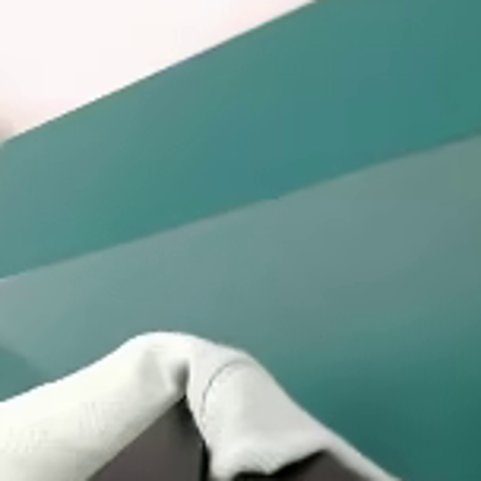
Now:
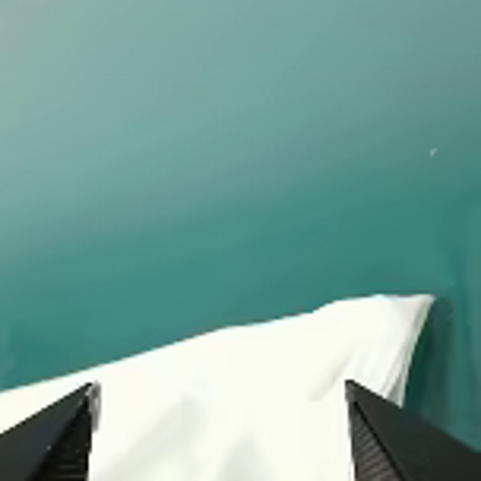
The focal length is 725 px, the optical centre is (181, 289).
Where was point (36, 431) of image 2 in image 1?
on the gripper
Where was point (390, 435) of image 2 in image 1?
on the gripper
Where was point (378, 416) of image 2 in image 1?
on the gripper
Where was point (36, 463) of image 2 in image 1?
on the gripper
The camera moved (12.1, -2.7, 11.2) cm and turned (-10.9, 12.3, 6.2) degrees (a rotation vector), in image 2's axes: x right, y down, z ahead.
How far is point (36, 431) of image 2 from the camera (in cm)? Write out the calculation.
Same point in image 1: it moves with the camera, so can't triangulate
Depth: about 16.5 cm
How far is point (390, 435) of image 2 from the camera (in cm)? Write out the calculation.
Same point in image 1: it moves with the camera, so can't triangulate
Depth: about 16.0 cm
